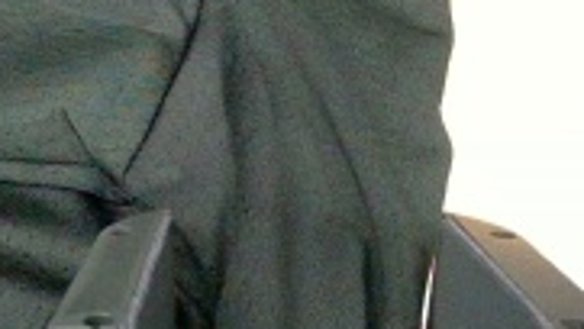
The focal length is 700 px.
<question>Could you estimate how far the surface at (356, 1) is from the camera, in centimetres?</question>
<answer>It's roughly 16.2 cm from the lens.</answer>
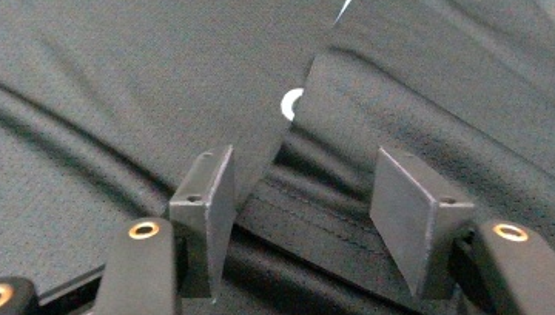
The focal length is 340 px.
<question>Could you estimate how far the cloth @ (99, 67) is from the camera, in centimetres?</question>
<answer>It's roughly 13.7 cm from the lens.</answer>
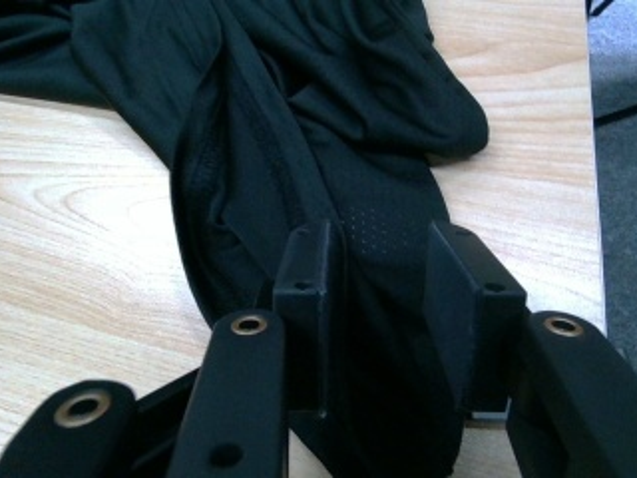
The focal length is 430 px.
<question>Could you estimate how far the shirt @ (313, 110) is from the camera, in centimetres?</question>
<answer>It's roughly 17.5 cm from the lens.</answer>
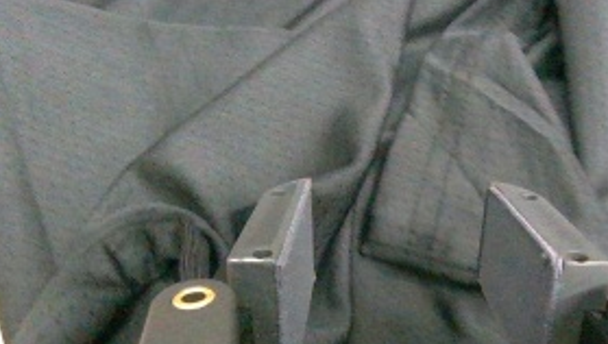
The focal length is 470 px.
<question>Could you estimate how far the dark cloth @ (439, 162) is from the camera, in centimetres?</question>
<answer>It's roughly 13.0 cm from the lens.</answer>
